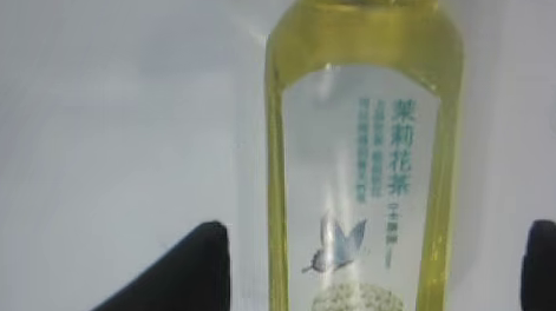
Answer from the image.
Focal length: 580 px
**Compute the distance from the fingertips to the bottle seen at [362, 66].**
~56 millimetres

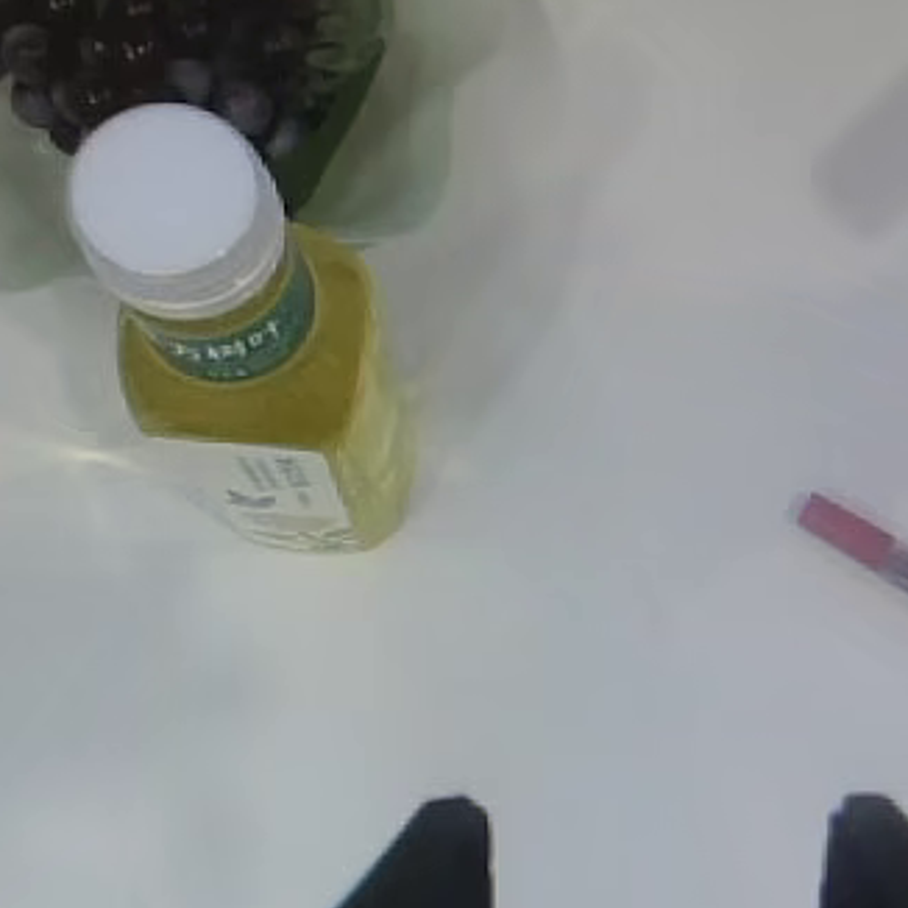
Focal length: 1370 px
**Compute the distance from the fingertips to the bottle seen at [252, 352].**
~225 millimetres

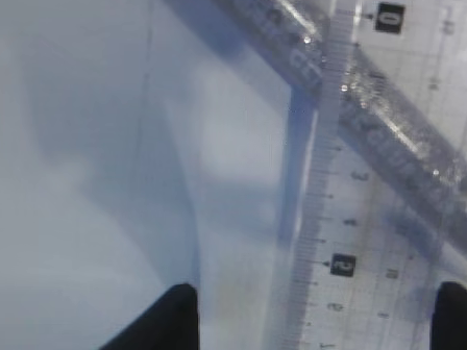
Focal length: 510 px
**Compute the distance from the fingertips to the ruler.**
~20 millimetres

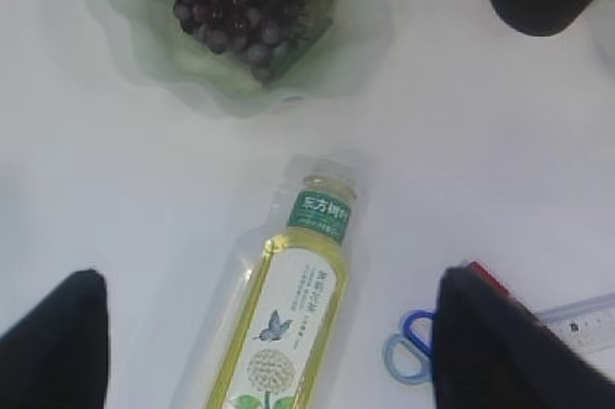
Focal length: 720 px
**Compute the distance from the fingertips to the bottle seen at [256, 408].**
~333 millimetres

